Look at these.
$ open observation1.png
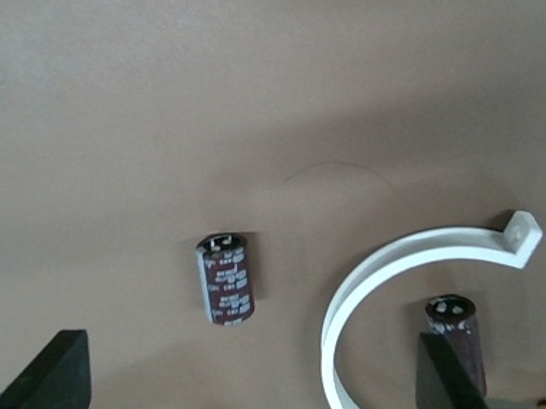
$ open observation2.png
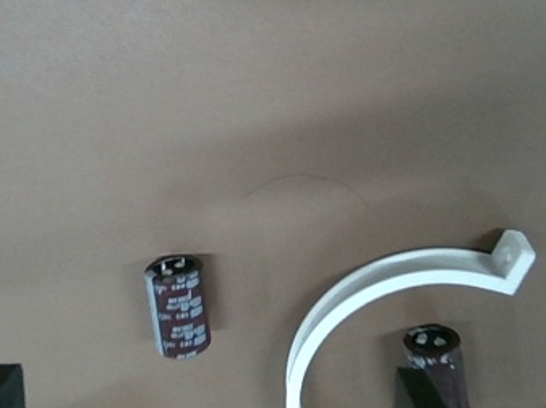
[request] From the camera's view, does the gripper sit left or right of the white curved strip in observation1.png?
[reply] Left
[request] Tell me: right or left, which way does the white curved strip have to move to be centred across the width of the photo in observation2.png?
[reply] Left
